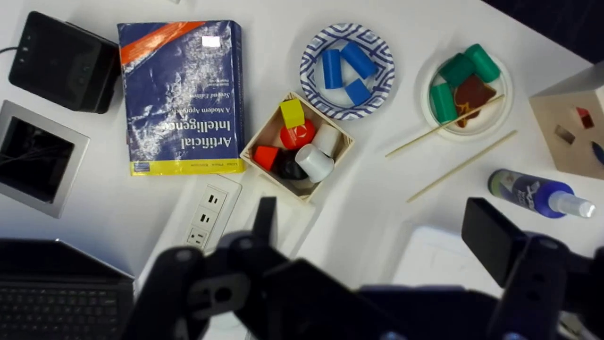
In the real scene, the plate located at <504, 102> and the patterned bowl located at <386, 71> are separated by 20.8 cm, point to point.
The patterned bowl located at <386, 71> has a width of 15.2 cm.
